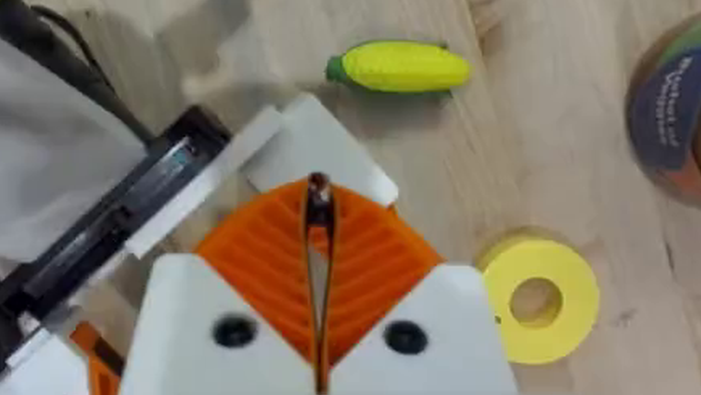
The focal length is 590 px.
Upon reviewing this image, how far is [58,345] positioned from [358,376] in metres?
0.147

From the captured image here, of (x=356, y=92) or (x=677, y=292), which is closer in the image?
(x=356, y=92)

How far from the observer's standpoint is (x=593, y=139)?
0.420 metres

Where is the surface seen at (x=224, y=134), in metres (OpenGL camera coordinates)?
(-0.044, 0.022, -0.204)

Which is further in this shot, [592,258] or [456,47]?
[592,258]

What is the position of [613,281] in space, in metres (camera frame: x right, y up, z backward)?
(0.186, -0.059, -0.440)

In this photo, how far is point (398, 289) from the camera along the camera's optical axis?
160mm

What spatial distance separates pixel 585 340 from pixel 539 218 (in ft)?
0.324

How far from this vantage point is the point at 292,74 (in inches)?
15.21

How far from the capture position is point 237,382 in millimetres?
121

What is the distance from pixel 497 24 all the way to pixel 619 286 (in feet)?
0.675

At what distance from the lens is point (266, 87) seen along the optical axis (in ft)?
1.266

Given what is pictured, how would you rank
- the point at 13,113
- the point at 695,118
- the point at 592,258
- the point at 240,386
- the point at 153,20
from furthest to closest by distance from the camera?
the point at 592,258, the point at 153,20, the point at 695,118, the point at 13,113, the point at 240,386

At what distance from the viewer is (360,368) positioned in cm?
12.8

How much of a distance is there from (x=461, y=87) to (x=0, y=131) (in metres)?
0.311

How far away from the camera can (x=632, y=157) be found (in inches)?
16.77

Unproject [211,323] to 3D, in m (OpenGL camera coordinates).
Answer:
(-0.032, -0.029, -0.135)

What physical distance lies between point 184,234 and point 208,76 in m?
0.108

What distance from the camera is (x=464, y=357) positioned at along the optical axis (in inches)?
5.28

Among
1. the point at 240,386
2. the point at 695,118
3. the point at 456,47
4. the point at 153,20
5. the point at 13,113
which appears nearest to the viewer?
the point at 240,386

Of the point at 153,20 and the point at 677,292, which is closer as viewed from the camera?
the point at 153,20

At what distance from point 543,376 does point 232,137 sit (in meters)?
0.337

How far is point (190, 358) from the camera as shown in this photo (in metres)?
0.126
